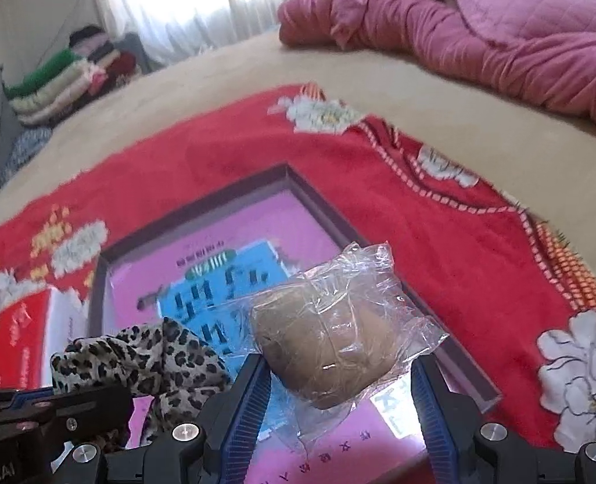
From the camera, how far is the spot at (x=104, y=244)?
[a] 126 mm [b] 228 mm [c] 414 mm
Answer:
[c] 414 mm
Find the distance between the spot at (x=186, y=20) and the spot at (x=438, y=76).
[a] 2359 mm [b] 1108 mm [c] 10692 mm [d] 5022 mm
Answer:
[a] 2359 mm
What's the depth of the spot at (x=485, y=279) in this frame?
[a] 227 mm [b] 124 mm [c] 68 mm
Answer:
[a] 227 mm
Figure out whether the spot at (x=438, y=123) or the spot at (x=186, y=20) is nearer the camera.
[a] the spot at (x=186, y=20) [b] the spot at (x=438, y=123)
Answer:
[b] the spot at (x=438, y=123)
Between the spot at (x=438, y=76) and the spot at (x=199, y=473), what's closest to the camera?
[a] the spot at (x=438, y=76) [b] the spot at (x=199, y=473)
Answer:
[b] the spot at (x=199, y=473)
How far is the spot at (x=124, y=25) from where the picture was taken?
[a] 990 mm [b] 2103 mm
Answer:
[b] 2103 mm
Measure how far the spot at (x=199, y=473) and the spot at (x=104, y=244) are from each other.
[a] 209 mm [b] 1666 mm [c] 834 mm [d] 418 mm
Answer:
[d] 418 mm
